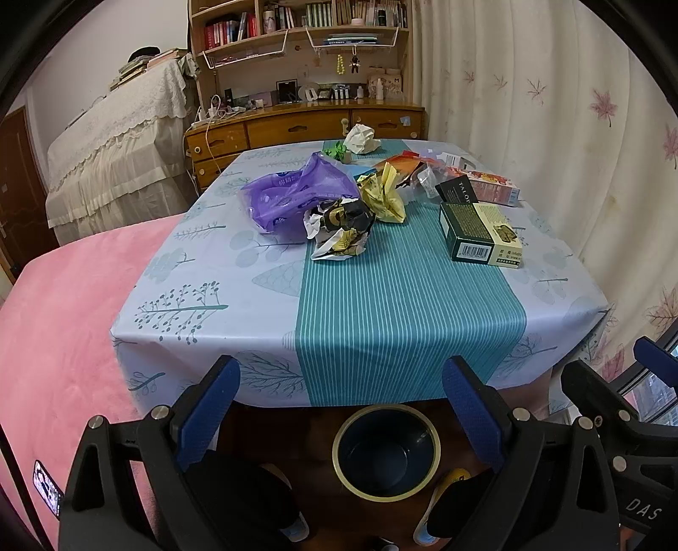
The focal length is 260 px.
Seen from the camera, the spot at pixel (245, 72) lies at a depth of 107.6 cm.
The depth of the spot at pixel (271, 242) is 31.5 cm.
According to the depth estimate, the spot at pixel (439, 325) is 21.5 cm from the camera.
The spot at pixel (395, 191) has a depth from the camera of 34.6 cm.
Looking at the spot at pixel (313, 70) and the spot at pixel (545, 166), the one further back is the spot at pixel (313, 70).
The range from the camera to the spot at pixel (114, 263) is 54.1 cm.
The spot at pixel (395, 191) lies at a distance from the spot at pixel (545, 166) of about 36.2 cm.
